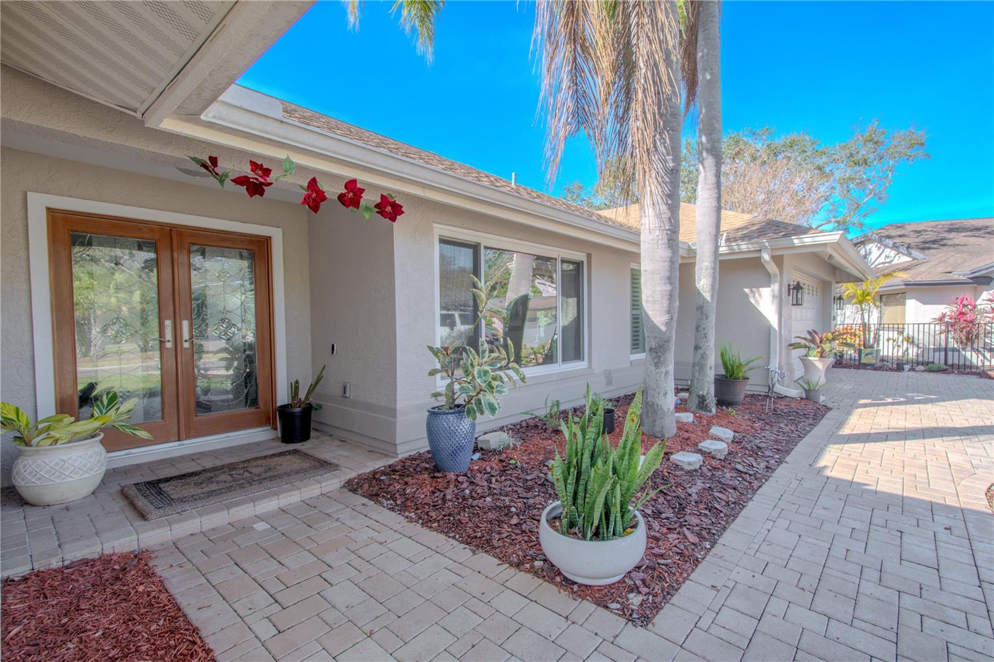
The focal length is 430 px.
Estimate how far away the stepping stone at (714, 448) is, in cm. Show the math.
Endpoints: (698, 444), (728, 452)
True size ≈ 31.5 cm
Size in the image = √((728 − 698)² + (452 − 444)²) = 31 px
Depth = focal length × true size ÷ size in the image = 430 × 31.5 ÷ 31 = 436.9 cm
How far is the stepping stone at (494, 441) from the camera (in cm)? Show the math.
Endpoints: (477, 444), (511, 439)
True size ≈ 36.5 cm
Size in the image = √((511 − 477)² + (444 − 439)²) = 34 px
Depth = focal length × true size ÷ size in the image = 430 × 36.5 ÷ 34 = 461.6 cm
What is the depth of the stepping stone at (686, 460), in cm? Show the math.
Endpoints: (669, 457), (702, 463)
True size ≈ 31.3 cm
Size in the image = √((702 − 669)² + (463 − 457)²) = 34 px
Depth = focal length × true size ÷ size in the image = 430 × 31.3 ÷ 34 = 395.9 cm
